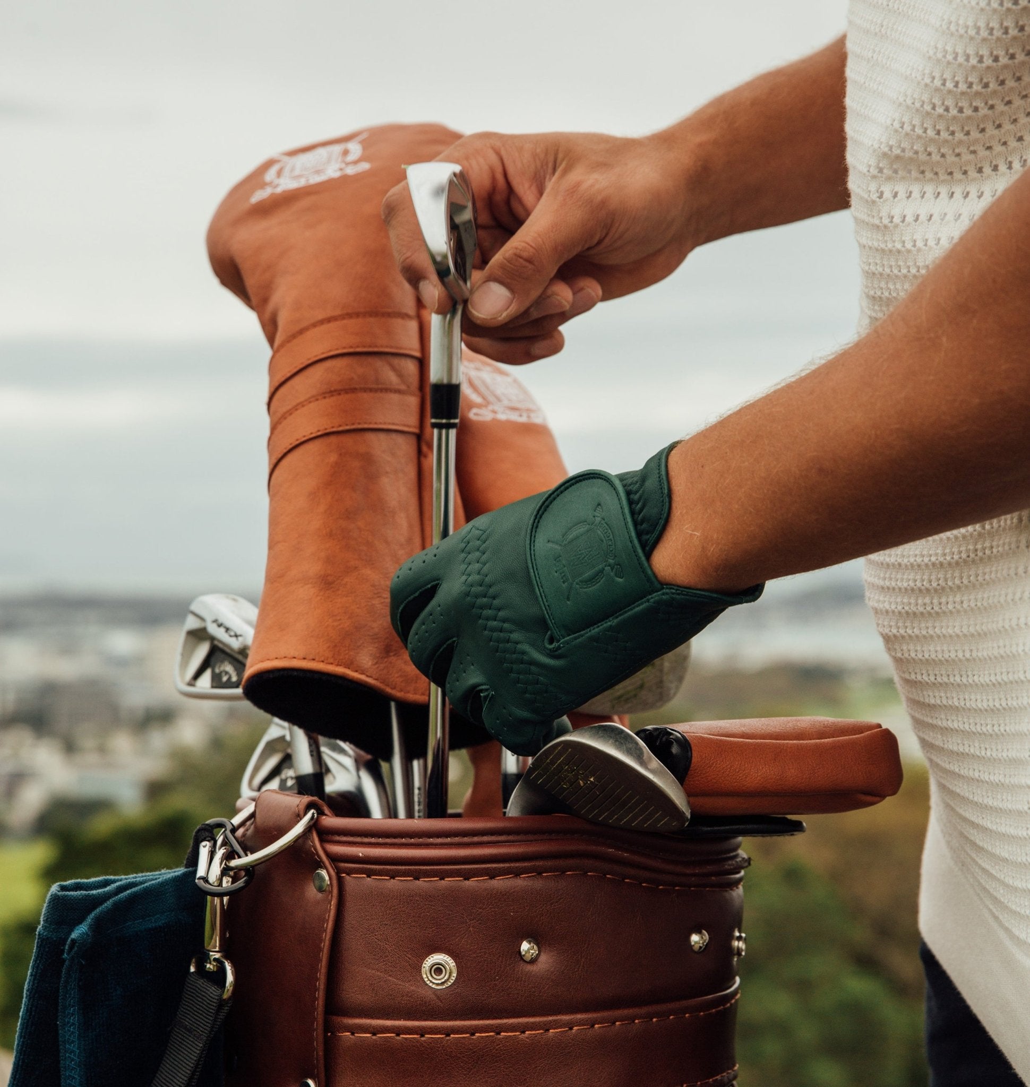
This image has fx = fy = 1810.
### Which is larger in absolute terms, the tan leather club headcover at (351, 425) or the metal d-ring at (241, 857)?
The tan leather club headcover

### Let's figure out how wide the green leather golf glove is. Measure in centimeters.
8.5 cm

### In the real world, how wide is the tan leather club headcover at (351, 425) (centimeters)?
13.2 cm

